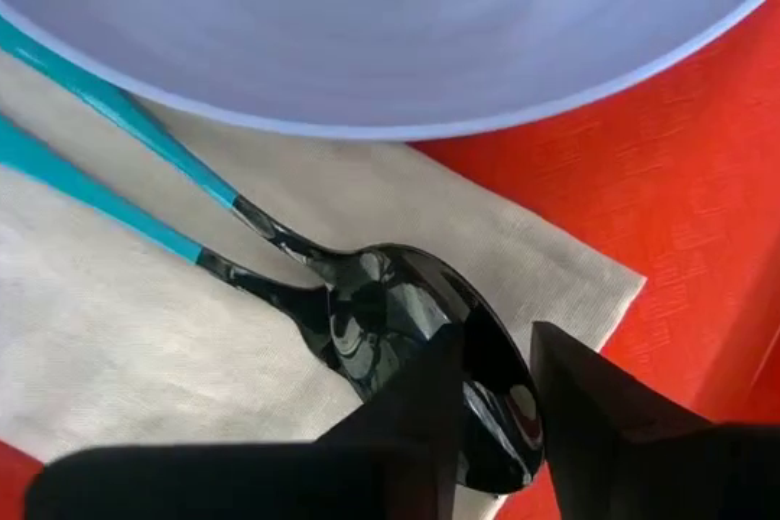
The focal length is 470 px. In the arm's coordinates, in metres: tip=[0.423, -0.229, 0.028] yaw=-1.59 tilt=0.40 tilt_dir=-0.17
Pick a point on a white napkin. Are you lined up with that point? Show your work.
White napkin: pixel (133, 354)
Spot straight below the gripper: (493, 340)
Gap right in the picture: about -0.093 m
Gap up in the picture: about -0.006 m
Picture right, in the arm's axes = (cos(yaw), sin(yaw)) = (cos(-1.59), sin(-1.59)) = (-0.019, -1.000)
Picture up, in the arm's axes = (-sin(yaw), cos(yaw)) = (1.000, -0.019)
Move = gap right * picture right + gap up * picture up = -0.093 * (-0.019, -1.000) + (-0.006) * (1.000, -0.019) = (-0.004, 0.093) m
Target = tip + move = (0.423, -0.229) + (-0.004, 0.093) = (0.419, -0.136) m
Length of the move = sqrt((-0.004)^2 + 0.093^2) = 0.093 m
Lined up (within 0.02 m)? 0.093 >= 0.02, so no
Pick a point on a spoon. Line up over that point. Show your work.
Spoon: pixel (397, 291)
Spot straight below the gripper: (493, 340)
Gap right in the picture: about -0.022 m
Gap up in the picture: about 0.012 m
Picture right, in the arm's axes = (cos(yaw), sin(yaw)) = (cos(-1.59), sin(-1.59)) = (-0.019, -1.000)
Picture up, in the arm's axes = (-sin(yaw), cos(yaw)) = (1.000, -0.019)
Move = gap right * picture right + gap up * picture up = -0.022 * (-0.019, -1.000) + 0.012 * (1.000, -0.019) = (0.012, 0.022) m
Target = tip + move = (0.423, -0.229) + (0.012, 0.022) = (0.435, -0.207) m
Length of the move = sqrt(0.012^2 + 0.022^2) = 0.025 m
Already lined up (within 0.02 m)? 0.025 >= 0.02, so no
